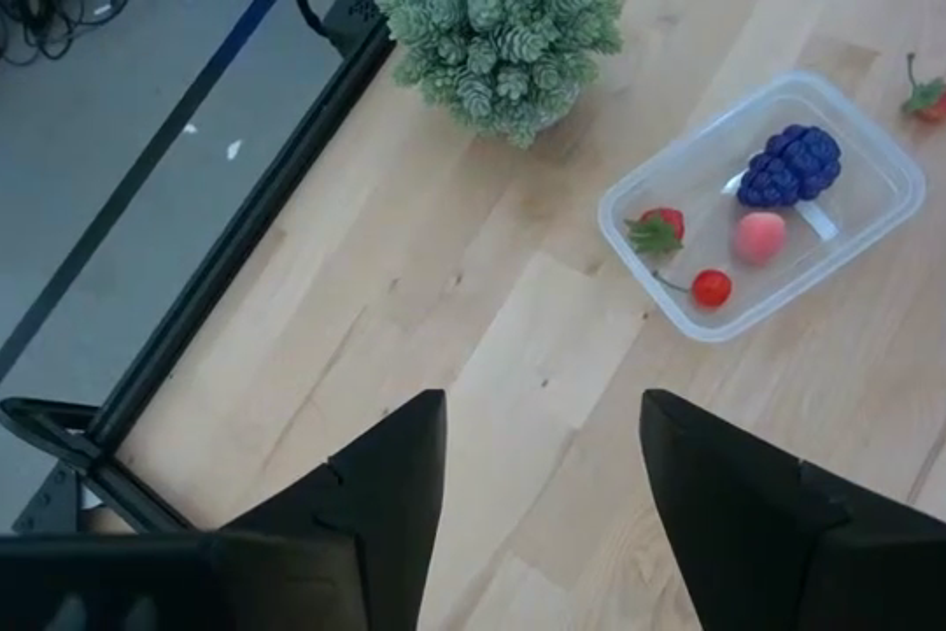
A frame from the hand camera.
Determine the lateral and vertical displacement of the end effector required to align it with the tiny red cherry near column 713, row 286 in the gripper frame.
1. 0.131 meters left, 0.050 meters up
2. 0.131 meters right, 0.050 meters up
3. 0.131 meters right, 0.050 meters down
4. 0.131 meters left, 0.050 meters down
3.
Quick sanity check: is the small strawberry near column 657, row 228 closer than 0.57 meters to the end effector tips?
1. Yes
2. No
1.
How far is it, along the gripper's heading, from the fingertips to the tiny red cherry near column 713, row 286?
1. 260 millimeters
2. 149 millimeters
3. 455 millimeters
1.
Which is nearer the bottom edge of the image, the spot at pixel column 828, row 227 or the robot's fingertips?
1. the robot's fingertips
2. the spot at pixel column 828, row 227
1.
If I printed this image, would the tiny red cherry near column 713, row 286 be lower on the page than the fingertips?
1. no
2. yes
1.
